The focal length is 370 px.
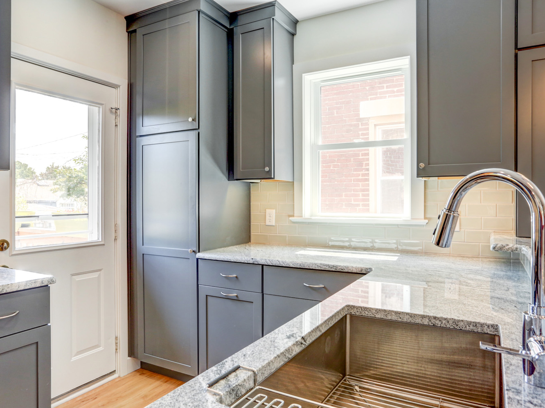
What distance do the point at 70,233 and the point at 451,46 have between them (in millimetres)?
2566

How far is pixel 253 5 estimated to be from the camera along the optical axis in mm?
2611

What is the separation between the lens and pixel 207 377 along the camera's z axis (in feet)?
2.28

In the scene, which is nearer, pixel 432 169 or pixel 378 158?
pixel 432 169

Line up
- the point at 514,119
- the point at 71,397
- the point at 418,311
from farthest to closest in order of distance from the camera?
the point at 71,397 → the point at 514,119 → the point at 418,311

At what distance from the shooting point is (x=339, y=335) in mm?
1095

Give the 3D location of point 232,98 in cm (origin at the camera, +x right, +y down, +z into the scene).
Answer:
(-30, -81, 278)

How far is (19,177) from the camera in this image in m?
2.15

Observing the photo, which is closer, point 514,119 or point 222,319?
point 514,119

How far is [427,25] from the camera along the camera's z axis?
2043 mm

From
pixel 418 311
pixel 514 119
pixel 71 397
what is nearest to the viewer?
pixel 418 311

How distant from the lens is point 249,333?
2.28 m

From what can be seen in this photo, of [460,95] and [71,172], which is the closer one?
[460,95]

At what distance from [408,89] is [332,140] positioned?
24.7 inches

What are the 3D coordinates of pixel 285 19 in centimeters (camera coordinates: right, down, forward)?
(9, -136, 270)

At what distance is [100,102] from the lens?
8.46 ft

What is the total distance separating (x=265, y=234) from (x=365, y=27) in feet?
5.60

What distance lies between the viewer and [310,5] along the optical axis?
262cm

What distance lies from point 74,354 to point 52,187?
1.11 m

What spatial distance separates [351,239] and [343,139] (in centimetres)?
76

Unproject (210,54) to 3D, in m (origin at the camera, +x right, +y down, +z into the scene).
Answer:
(-0.44, -1.06, 2.58)

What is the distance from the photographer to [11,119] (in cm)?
212

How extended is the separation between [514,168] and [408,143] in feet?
2.48
